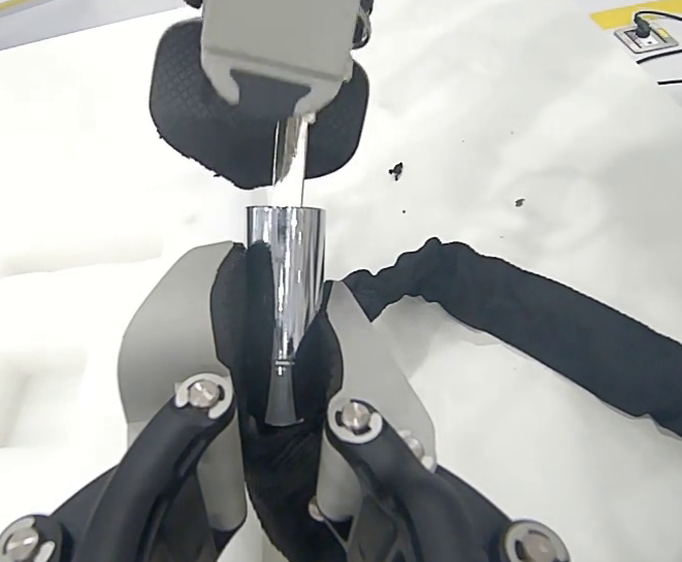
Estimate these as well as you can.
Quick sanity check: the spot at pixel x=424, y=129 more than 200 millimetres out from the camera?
yes

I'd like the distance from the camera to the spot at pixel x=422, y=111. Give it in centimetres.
35.6

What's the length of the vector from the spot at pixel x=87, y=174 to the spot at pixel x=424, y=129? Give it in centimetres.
24.2

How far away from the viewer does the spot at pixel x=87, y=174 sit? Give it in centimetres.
34.4

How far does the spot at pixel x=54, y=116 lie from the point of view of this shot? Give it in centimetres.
40.3

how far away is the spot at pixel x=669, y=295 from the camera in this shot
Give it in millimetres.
241

